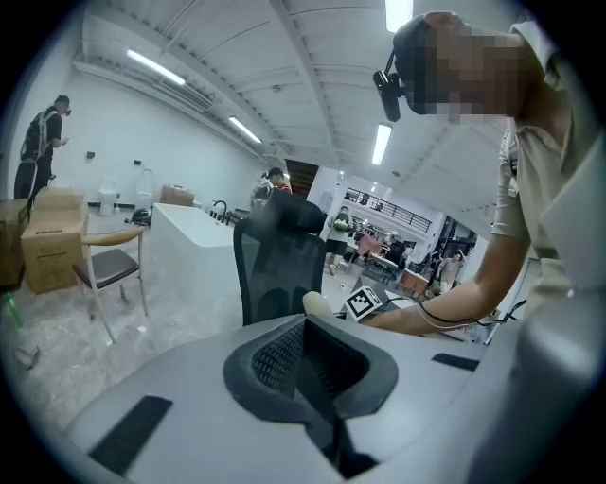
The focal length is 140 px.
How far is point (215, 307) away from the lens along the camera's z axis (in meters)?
1.172

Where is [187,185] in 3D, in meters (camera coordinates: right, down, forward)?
(-3.330, -1.729, 3.275)

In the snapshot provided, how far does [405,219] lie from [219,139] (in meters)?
7.666

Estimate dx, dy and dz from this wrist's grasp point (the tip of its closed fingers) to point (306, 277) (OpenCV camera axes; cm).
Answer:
(0.6, 11.3, 61.6)

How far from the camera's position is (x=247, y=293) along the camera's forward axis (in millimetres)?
493

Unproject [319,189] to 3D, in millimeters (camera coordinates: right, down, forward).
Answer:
(533, -1868, 4543)

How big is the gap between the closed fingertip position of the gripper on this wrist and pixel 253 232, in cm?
49.6

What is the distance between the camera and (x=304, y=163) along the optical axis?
4637 mm

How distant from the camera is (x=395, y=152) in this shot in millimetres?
2301

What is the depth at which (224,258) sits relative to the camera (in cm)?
118.7

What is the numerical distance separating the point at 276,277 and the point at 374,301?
1.324 ft

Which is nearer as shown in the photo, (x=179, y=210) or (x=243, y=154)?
(x=179, y=210)

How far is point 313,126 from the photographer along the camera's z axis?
257.1 centimetres

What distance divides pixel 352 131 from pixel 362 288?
3170 mm

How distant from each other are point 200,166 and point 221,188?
3.488 feet

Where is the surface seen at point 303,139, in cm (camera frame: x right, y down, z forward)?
(-0.2, -285.5, 331.0)

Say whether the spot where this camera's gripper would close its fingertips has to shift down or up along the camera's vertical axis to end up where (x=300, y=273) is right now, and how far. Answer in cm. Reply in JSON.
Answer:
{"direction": "down", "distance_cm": 8.8}

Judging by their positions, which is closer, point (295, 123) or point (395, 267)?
point (295, 123)

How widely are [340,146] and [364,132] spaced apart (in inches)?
37.58

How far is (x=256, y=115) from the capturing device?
100.94 inches

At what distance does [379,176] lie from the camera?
338.5 cm

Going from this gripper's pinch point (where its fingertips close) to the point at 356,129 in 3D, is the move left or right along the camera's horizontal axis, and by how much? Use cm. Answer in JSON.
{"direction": "right", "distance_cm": 100.2}

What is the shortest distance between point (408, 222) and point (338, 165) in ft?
13.796

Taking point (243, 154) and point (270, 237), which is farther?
point (243, 154)

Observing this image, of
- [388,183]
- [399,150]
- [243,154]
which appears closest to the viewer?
[399,150]

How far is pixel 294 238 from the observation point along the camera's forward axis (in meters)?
0.703

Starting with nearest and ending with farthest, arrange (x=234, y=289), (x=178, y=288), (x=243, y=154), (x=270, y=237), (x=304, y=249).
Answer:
(x=270, y=237)
(x=304, y=249)
(x=178, y=288)
(x=234, y=289)
(x=243, y=154)
